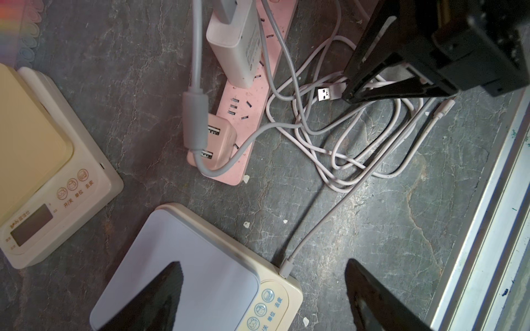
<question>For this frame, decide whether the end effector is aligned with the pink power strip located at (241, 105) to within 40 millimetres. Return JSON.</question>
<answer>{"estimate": false}</answer>
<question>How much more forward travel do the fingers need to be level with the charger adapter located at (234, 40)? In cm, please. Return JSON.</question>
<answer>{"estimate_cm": 9.3}</answer>
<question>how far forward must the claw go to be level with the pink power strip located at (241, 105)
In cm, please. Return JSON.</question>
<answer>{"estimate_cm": 13.3}</answer>
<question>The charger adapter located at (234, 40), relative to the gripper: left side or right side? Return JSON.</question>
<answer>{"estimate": "left"}</answer>
